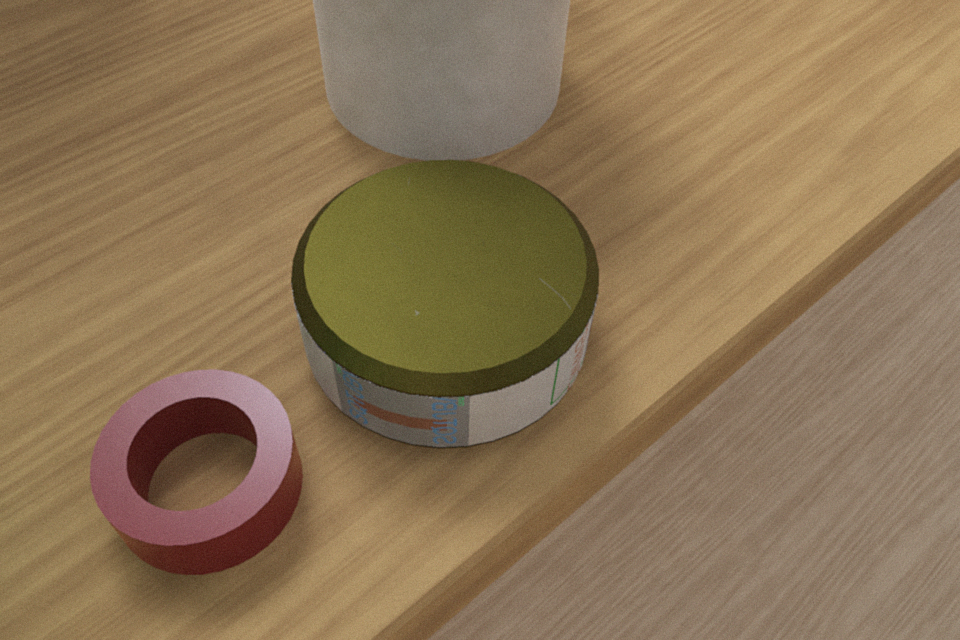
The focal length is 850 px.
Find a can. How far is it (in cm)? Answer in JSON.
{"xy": [445, 302], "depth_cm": 22.4}
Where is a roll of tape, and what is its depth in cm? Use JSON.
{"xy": [174, 425], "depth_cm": 22.8}
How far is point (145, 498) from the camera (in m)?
0.223
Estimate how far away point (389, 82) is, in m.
0.284
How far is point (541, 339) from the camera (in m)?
0.217
